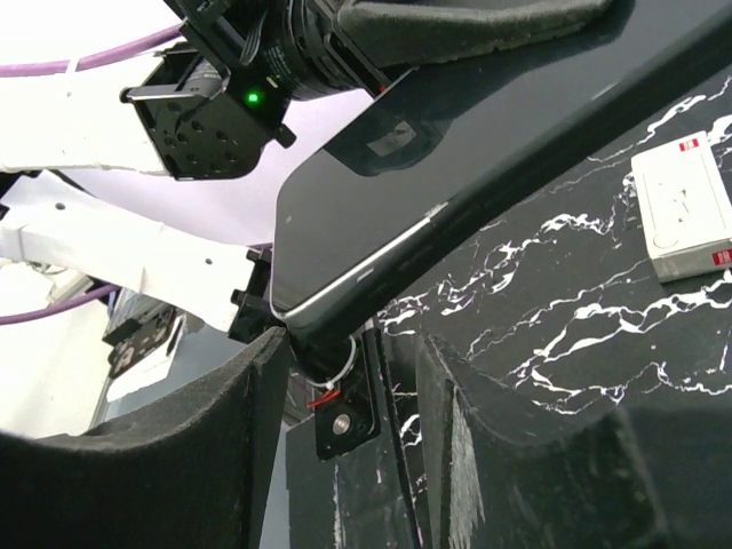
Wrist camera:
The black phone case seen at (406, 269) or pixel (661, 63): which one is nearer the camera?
pixel (661, 63)
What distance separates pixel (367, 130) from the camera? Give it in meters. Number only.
0.158
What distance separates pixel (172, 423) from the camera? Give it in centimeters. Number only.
7.6
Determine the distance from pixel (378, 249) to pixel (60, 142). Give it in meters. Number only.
0.279
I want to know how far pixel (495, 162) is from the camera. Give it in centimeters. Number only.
10.9
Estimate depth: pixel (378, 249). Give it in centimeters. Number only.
12.2
